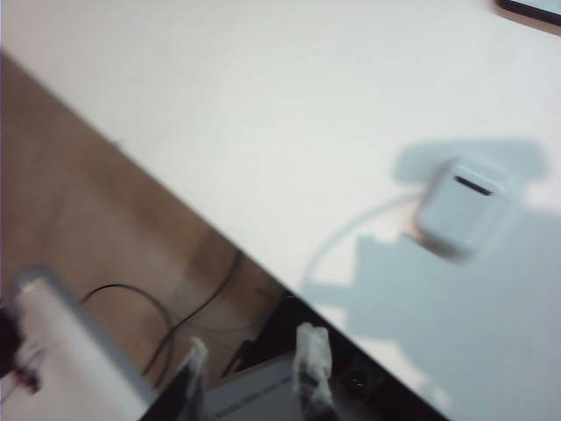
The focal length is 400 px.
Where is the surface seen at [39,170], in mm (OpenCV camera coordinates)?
(-837, -131, 1360)

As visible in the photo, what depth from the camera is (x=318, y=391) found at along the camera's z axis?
8.4 cm

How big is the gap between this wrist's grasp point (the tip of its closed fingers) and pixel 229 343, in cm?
93.8

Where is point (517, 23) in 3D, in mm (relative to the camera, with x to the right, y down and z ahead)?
(148, -118, 254)

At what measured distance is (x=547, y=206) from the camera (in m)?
0.24

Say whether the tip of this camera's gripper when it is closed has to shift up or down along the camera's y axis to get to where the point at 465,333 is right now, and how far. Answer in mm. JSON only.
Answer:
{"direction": "down", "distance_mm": 42}

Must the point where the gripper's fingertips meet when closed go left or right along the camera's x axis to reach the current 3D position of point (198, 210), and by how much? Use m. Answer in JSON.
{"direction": "left", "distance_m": 0.070}

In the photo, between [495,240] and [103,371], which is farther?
[103,371]

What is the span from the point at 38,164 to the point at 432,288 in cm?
146.3

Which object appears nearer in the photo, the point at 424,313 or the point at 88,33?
the point at 424,313

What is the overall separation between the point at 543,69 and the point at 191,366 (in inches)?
10.50

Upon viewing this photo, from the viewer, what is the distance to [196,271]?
1030mm

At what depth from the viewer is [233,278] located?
0.98 m

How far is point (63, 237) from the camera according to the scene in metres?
1.28

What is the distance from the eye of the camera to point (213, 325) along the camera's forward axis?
100.1cm

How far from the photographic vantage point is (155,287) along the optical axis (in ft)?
3.58

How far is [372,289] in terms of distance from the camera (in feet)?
0.93

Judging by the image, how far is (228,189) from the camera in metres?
0.35

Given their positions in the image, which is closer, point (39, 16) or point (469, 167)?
point (469, 167)

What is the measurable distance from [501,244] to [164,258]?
95.8 cm

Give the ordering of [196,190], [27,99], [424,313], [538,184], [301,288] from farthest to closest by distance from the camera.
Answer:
1. [27,99]
2. [196,190]
3. [301,288]
4. [424,313]
5. [538,184]

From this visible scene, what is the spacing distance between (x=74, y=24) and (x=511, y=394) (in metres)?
0.55

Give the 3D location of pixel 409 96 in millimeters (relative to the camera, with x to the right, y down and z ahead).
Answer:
(87, -79, 282)

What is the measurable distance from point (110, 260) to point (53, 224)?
0.30 metres

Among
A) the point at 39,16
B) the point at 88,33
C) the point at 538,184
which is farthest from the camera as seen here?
the point at 39,16

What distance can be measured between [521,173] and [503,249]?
48 millimetres

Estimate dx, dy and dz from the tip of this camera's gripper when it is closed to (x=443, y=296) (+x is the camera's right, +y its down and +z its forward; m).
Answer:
(0.112, 0.019, 0.165)
